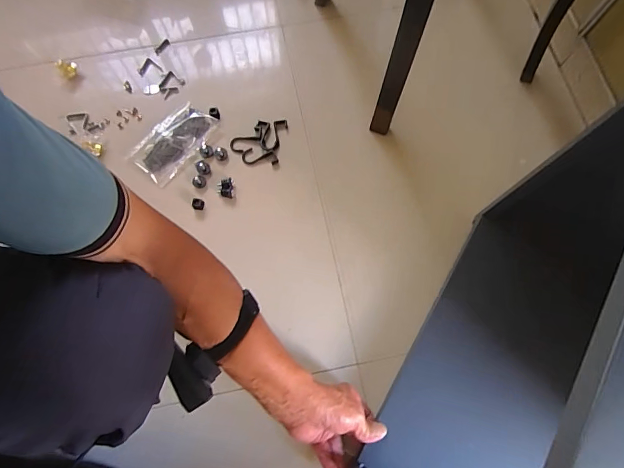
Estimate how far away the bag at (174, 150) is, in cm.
60.5
